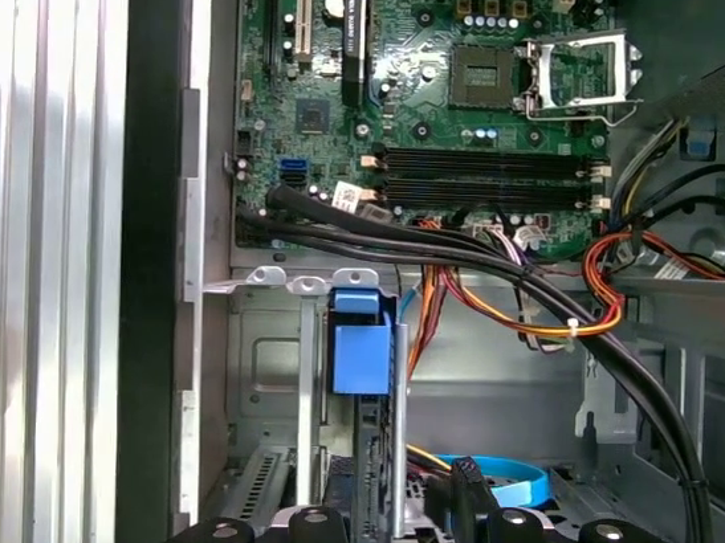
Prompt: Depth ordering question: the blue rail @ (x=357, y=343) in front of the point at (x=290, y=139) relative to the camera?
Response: yes

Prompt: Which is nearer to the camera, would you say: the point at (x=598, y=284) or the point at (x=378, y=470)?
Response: point at (x=378, y=470)

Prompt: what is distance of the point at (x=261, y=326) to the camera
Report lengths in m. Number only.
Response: 0.354

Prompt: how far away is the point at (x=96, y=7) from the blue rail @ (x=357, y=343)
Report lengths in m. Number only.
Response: 0.310

